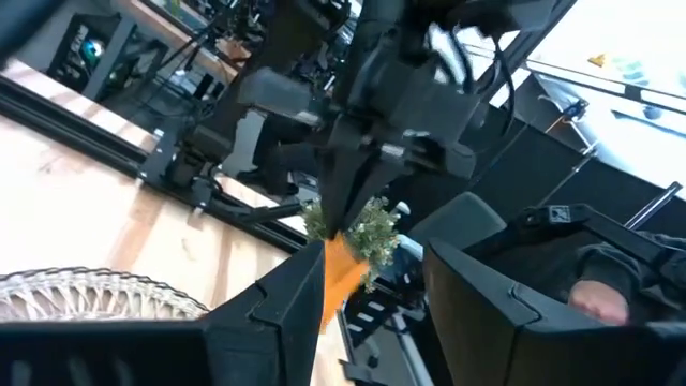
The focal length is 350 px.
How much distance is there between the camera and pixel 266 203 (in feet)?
2.79

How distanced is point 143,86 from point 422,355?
260.0 cm

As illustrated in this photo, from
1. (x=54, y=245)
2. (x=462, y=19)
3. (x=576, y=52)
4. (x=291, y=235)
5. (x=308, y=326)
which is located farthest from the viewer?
(x=576, y=52)

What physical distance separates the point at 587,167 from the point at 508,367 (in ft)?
8.04

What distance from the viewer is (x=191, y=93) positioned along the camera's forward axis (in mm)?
2550

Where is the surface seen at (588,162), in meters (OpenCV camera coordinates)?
(1.461, -0.203, 2.059)

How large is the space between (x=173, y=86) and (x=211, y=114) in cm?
232.3

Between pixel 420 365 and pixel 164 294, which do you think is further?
pixel 420 365

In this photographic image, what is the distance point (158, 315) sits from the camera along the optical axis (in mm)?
416

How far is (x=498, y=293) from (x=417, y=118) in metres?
0.16

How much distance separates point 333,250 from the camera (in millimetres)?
270

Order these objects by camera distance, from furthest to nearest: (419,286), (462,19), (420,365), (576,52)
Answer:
(576,52) → (420,365) → (419,286) → (462,19)

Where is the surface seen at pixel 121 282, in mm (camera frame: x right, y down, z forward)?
(-271, 104, 417)

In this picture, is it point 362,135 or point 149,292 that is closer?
point 362,135

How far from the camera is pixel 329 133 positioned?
23.8 cm

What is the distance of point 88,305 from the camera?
1.210ft

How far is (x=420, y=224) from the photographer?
7.451 ft

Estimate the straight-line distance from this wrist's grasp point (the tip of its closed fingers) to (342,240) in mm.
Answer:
165

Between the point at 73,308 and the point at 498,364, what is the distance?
43.5 centimetres

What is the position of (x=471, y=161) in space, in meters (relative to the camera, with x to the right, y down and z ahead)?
(0.102, -0.028, 0.280)

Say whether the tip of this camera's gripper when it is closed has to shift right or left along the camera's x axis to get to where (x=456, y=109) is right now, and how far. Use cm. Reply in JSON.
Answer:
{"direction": "right", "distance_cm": 5.8}

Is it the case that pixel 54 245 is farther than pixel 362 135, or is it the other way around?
pixel 54 245

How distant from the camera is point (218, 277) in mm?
539

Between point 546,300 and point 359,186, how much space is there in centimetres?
20.1

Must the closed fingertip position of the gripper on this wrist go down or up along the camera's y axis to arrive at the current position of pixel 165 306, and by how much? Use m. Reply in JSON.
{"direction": "down", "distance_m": 0.119}

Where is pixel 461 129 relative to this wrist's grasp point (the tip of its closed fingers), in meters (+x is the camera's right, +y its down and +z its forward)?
(0.064, -0.062, 0.111)

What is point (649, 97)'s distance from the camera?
88.95 inches
